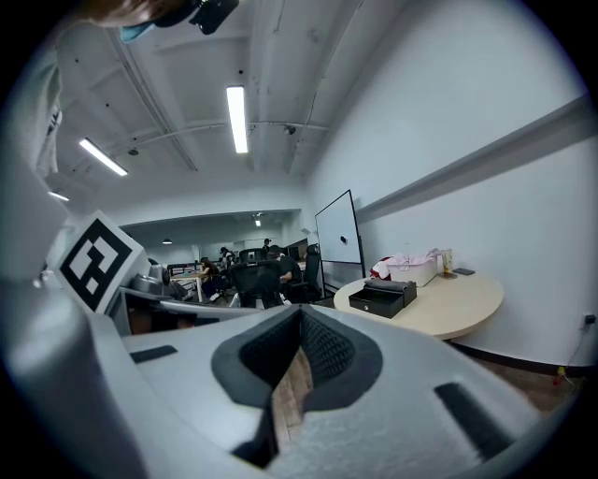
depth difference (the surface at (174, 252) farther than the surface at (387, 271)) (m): 3.43
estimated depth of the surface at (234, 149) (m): 2.65
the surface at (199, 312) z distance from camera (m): 0.09
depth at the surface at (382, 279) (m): 0.90
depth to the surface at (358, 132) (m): 1.43
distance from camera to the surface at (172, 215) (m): 2.79
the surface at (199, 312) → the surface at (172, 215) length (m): 4.13
